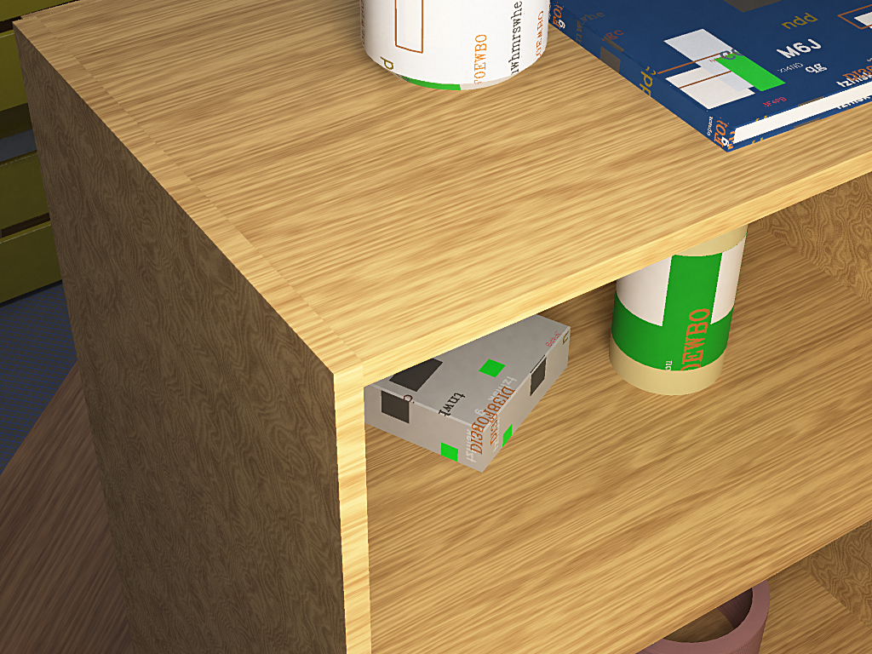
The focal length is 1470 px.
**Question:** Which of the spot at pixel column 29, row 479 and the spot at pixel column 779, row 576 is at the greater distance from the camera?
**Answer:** spot at pixel column 29, row 479

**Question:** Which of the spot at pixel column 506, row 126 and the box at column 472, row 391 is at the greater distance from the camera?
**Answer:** box at column 472, row 391

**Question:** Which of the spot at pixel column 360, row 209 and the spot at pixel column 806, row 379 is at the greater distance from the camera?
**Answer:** spot at pixel column 806, row 379

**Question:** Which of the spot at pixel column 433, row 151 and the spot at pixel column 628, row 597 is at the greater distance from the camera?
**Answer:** spot at pixel column 628, row 597

